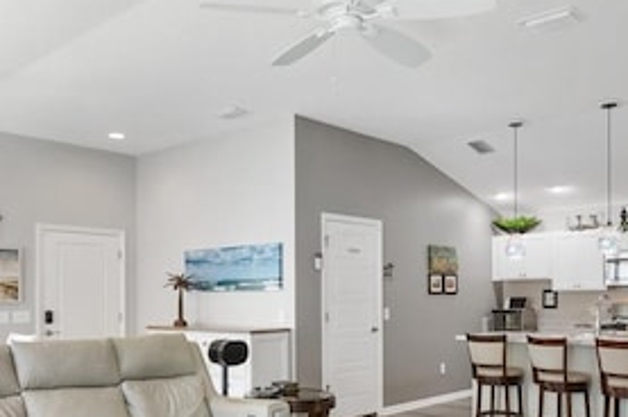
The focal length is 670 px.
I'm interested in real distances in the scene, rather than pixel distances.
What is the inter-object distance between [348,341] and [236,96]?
2.66 meters

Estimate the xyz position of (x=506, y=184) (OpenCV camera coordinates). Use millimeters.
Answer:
(2466, -262, 8637)

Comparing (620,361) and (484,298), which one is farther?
(484,298)

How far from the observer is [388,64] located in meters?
5.35

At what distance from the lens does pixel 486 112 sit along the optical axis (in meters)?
6.61

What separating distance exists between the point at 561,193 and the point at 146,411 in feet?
21.7

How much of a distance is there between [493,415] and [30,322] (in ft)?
16.0

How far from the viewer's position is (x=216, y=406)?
4.12 metres

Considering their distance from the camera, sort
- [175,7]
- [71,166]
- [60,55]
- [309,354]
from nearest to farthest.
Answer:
[175,7] < [60,55] < [309,354] < [71,166]

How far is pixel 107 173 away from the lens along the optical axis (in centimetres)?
795

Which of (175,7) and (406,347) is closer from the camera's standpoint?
(175,7)

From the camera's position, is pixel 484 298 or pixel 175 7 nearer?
pixel 175 7

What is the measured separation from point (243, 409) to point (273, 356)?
2.17 meters

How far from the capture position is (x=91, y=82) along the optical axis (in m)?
5.69

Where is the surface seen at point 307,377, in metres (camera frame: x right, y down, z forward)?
(-0.06, 1.66, 6.35)

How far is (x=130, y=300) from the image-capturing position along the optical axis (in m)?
7.91

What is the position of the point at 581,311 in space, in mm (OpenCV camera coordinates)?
(3590, 1406, 8798)

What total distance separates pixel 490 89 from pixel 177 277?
11.8 feet

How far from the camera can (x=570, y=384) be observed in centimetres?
551

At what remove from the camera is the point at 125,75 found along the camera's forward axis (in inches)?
218

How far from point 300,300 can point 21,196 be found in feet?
10.5

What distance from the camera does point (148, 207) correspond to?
802cm

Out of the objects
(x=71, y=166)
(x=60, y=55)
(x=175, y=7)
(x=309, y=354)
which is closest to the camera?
(x=175, y=7)
